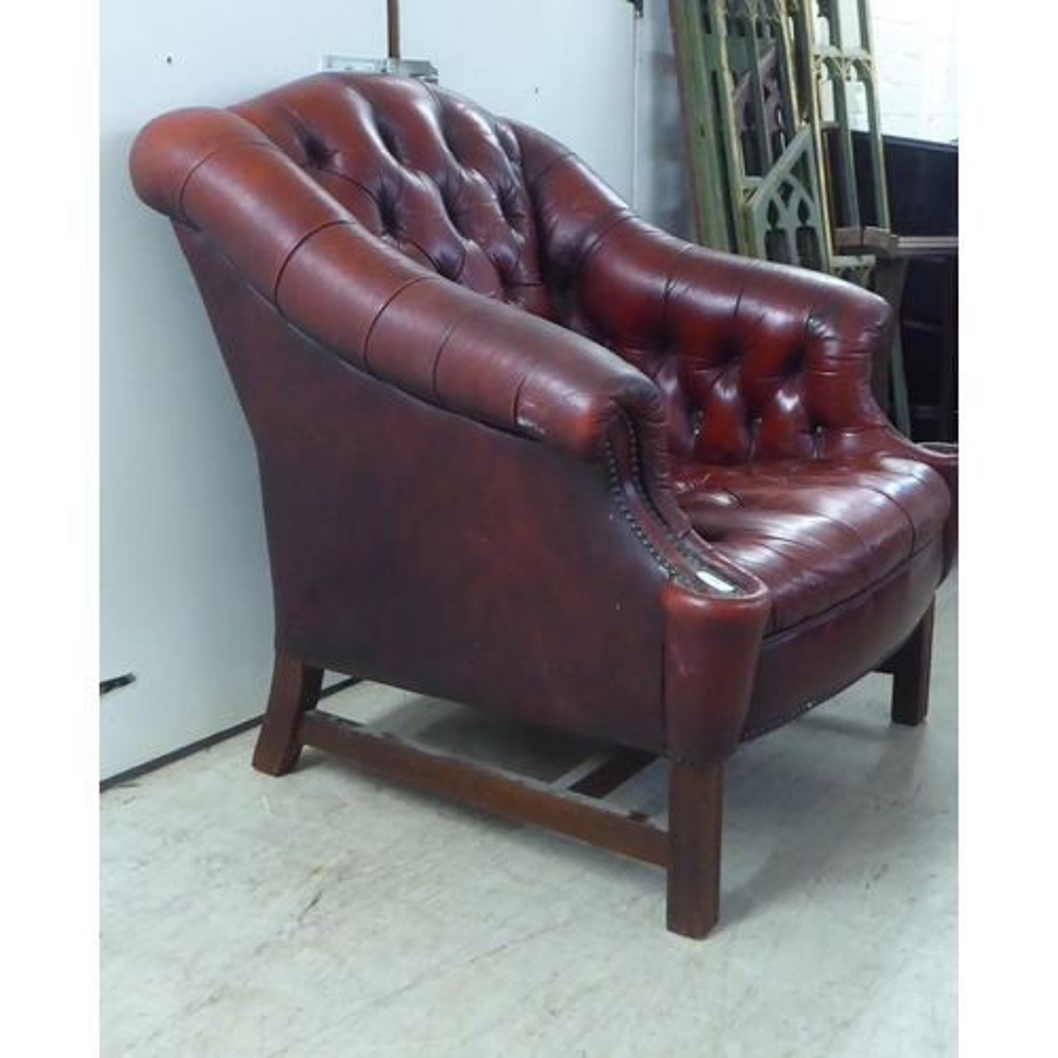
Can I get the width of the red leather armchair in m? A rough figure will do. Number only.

0.9

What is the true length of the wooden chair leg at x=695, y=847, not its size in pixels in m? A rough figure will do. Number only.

0.2

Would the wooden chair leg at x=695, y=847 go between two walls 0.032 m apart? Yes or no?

no

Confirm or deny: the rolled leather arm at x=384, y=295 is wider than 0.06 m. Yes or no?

yes

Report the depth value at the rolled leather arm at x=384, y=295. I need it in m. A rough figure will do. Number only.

2.3

